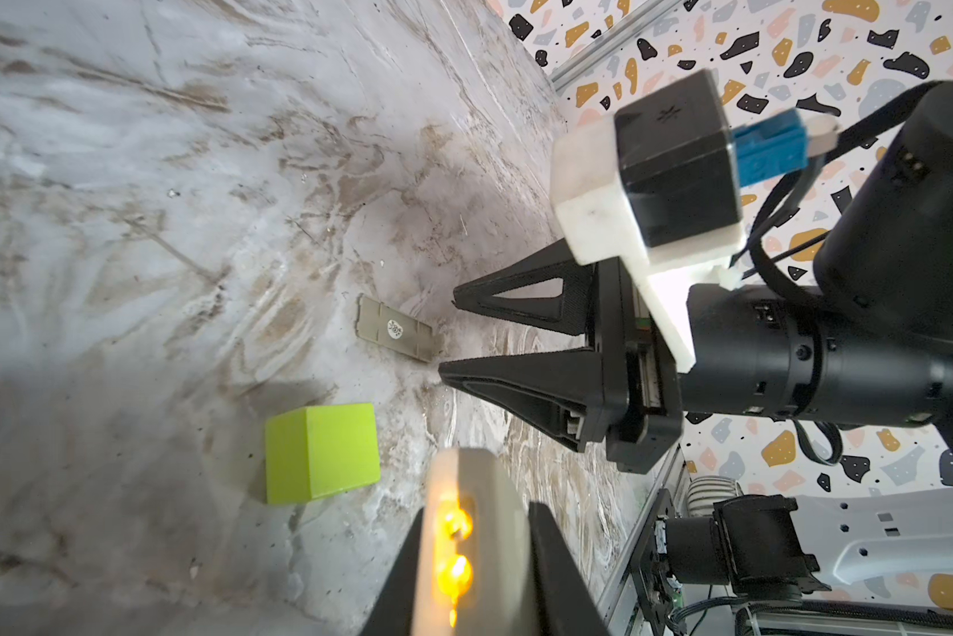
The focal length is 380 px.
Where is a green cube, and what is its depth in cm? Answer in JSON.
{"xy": [320, 439], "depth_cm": 13.7}
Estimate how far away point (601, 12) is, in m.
0.721
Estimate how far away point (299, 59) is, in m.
0.228
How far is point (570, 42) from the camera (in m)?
0.762
